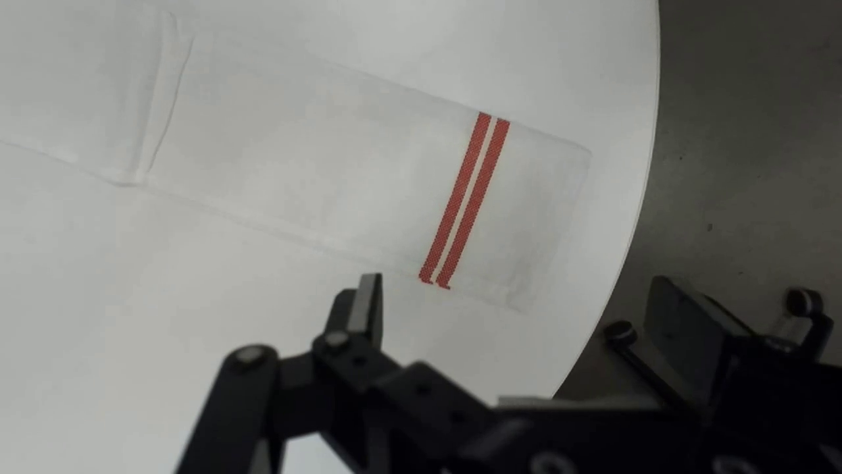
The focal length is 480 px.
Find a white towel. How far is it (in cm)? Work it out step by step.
Position in the image: (384, 175)
Opposite edges: (174, 106), (564, 234)
Span in pixels = √((564 − 174)² + (234 − 106)²) = 410 px
Actual span ≈ 32.4 cm
Depth = focal length × actual span ÷ span in pixels = 480 × 32.4 ÷ 410 = 37.9 cm
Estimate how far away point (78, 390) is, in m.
0.442
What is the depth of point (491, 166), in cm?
37.1
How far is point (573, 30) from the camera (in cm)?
35.3
